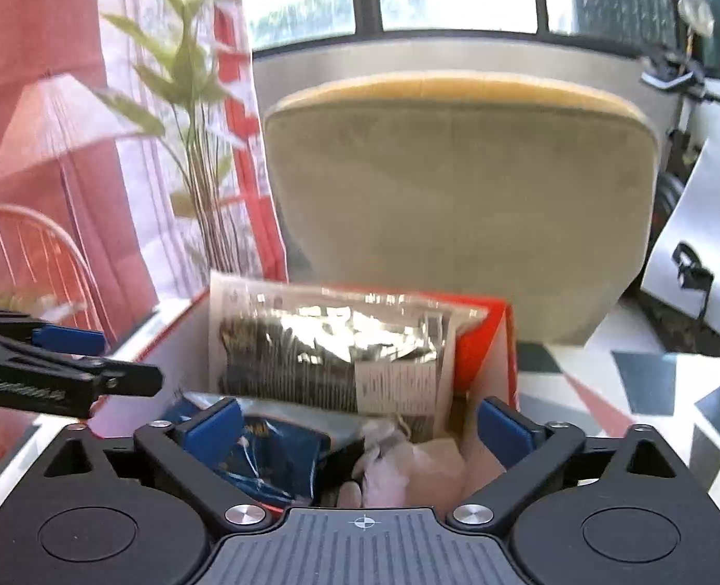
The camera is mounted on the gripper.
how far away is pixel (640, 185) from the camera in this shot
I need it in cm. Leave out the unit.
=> 29.2
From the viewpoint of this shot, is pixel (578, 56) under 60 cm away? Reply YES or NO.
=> NO
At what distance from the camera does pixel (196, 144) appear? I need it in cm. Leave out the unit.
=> 66.7
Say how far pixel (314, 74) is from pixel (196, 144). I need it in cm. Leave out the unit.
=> 98.3
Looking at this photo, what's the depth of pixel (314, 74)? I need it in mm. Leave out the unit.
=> 1423
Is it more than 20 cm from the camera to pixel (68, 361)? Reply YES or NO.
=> NO
